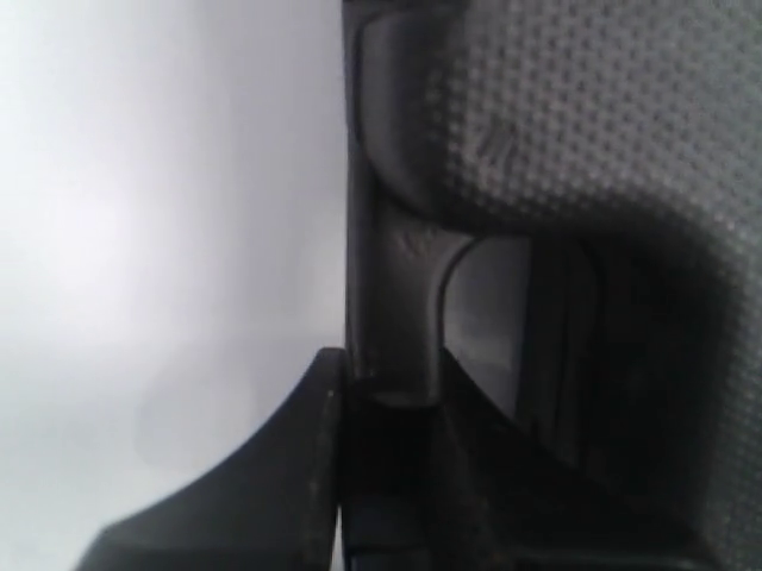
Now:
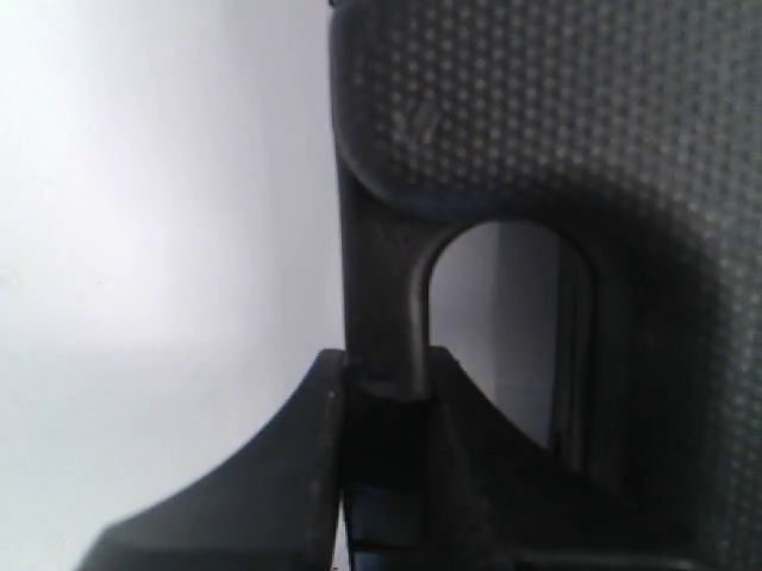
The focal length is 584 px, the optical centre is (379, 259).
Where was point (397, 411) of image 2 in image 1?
moved
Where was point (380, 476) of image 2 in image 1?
moved
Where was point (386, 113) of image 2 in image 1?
moved
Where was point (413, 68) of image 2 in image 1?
moved
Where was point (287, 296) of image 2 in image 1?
out of view
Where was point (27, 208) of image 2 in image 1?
out of view
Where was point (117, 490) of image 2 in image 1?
out of view
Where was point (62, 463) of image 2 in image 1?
out of view
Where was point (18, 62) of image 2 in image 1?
out of view
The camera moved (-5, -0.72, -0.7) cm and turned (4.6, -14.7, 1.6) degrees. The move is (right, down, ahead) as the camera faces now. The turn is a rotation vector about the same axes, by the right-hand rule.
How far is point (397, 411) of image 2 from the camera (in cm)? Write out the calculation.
Same point in image 1: it moved, so can't triangulate
Depth by eye: about 9.9 cm
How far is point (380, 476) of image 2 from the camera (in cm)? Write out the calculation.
Same point in image 1: it moved, so can't triangulate
Depth by eye: about 10.3 cm
